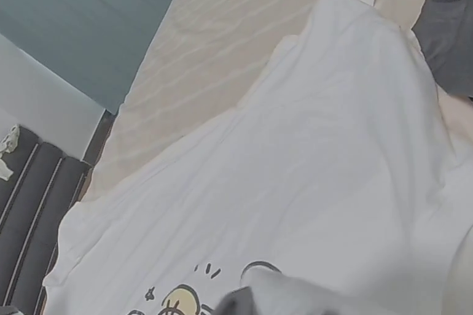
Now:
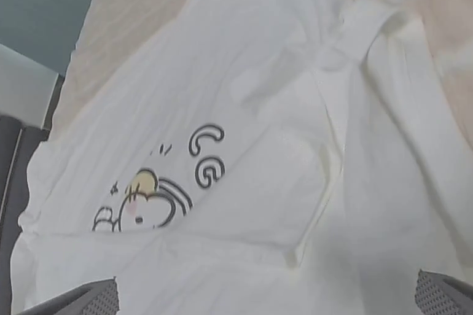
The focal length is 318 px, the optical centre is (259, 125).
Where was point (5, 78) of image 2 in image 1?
[52, 106]
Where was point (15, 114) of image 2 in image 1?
[56, 143]
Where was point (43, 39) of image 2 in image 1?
[93, 73]
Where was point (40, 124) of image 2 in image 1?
[80, 157]
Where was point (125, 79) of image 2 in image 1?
[172, 163]
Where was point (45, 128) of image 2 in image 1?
[85, 164]
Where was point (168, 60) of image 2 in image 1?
[223, 159]
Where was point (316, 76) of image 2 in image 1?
[403, 244]
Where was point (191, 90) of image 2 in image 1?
[247, 208]
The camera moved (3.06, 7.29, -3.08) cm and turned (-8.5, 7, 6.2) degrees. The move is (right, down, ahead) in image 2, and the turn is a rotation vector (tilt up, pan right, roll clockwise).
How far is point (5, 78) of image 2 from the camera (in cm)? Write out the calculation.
Match in image 1: (52, 106)
Lens distortion: too large to triangulate
Depth by eye ≈ 173.2 cm
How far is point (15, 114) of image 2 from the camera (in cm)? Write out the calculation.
Match in image 1: (56, 143)
Lens distortion: too large to triangulate
Depth by eye ≈ 174.4 cm
